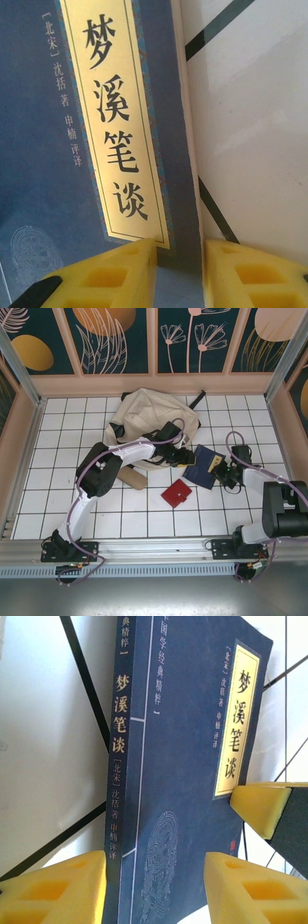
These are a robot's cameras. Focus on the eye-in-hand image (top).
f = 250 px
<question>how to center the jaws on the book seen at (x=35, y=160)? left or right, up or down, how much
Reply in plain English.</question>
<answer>Move the gripper 0.063 m to the left and 0.022 m up.</answer>
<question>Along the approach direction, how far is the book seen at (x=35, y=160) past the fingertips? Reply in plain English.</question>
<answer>About 0.028 m along the axis.</answer>
